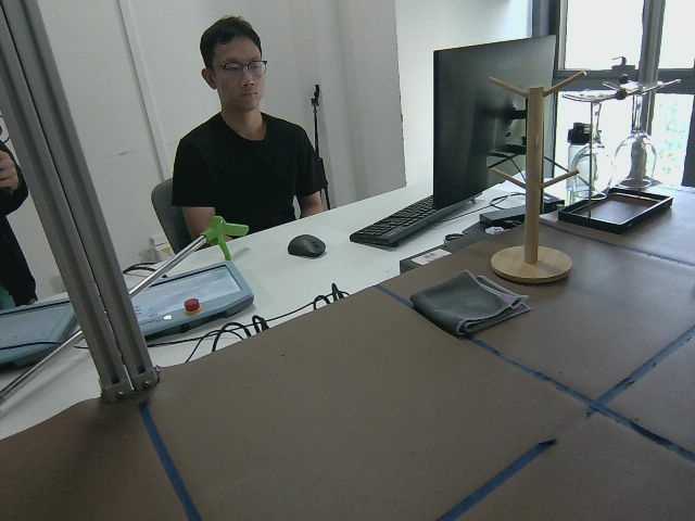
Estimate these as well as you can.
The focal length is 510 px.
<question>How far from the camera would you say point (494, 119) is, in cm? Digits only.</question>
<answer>111.1</answer>
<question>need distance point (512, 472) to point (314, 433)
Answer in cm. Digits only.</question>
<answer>20.3</answer>
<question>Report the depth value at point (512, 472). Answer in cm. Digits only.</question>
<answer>46.9</answer>
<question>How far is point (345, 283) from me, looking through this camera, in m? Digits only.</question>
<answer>1.105</answer>
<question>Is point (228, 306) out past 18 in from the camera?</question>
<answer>yes</answer>
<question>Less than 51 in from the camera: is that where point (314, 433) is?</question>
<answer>yes</answer>
